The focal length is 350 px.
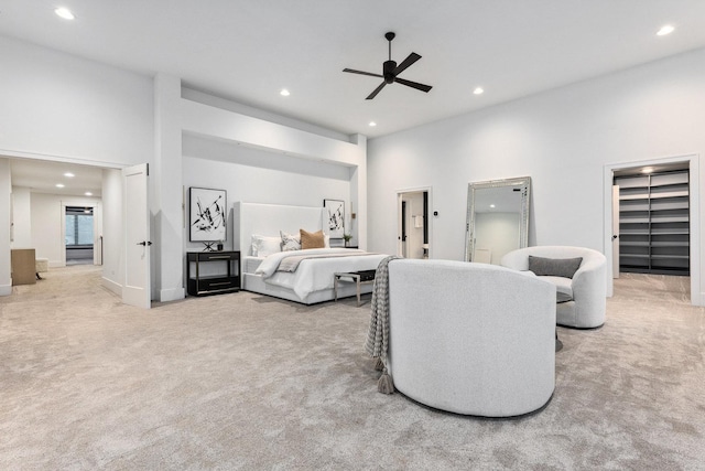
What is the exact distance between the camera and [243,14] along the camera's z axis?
141 inches

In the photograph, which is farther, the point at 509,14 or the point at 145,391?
the point at 509,14

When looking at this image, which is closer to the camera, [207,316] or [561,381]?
[561,381]

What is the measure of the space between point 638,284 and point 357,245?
533 centimetres

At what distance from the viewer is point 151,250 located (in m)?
5.13

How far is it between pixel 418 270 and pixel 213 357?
1805mm

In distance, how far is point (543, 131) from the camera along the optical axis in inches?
224

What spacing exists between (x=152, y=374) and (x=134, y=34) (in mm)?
3737

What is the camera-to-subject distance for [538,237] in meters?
5.76

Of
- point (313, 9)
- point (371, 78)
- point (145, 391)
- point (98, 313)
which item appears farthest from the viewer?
point (371, 78)

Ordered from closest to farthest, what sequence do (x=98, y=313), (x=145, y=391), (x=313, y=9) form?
(x=145, y=391)
(x=313, y=9)
(x=98, y=313)

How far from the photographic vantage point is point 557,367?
2.47 meters

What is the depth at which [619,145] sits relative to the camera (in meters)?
4.97

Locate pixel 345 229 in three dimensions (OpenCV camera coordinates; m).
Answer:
(-0.16, -0.12, 7.92)

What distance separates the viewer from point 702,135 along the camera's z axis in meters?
4.40

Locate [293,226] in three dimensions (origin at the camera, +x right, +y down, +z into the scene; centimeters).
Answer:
(-115, -17, 681)

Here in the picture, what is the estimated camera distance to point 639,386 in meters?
2.17

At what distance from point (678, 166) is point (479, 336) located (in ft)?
27.4

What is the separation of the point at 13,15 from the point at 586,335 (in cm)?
652

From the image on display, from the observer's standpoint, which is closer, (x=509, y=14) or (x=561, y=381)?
(x=561, y=381)

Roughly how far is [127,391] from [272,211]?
457 centimetres

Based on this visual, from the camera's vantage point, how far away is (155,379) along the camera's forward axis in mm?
2289

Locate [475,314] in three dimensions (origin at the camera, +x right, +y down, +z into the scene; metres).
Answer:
(0.60, 0.39, 1.71)
